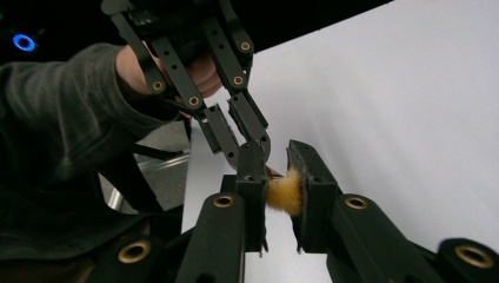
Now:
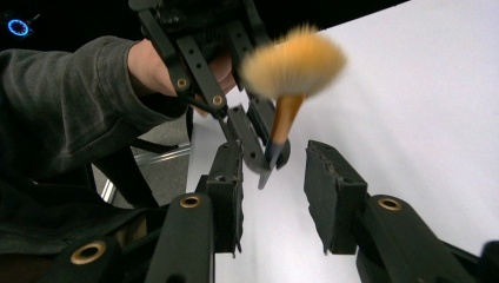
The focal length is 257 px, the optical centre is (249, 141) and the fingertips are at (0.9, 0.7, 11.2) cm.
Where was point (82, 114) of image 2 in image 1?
[78, 122]
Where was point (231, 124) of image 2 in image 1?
[209, 124]
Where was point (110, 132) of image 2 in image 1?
[105, 138]
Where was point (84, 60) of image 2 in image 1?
[76, 68]
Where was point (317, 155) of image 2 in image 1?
[294, 154]
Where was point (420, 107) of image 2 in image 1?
[416, 103]
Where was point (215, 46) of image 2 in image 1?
[196, 45]
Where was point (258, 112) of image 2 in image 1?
[236, 110]
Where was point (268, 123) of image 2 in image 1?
[247, 121]
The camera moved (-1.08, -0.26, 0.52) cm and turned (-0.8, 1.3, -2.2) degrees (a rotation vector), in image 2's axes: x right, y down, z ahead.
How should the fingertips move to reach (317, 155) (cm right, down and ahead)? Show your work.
In image 1: (294, 154)
Lens distortion: small
With the camera's turn undone = (294, 154) rotated by (0.8, -1.3, 2.2) degrees = (288, 152)
Shift in x = 288 - 317 = -29 px
Pixels from centre = 288 - 249 = 39 px
Depth = (focal length * move right - pixels from centre * move ahead) / shift = (257 * (-1.08) - 39 * 0.52) / (-29) = (-277.56 - 20.28) / (-29) = -297.84 / (-29) = 10.3 cm
Right of the camera = (x - centre x) * depth / focal length = (317 - 249) * 10.3 / 257 = 2.7 cm
Down from the camera = (y - centre y) * depth / focal length = (155 - 141) * 10.3 / 257 = 0.6 cm
From the fingertips = (right, down, depth) - fingertips = (2.7, 0.6, 10.3) - (0.9, 0.7, 11.2) = (1.8, -0.1, -0.9) cm
Between the fingers? yes
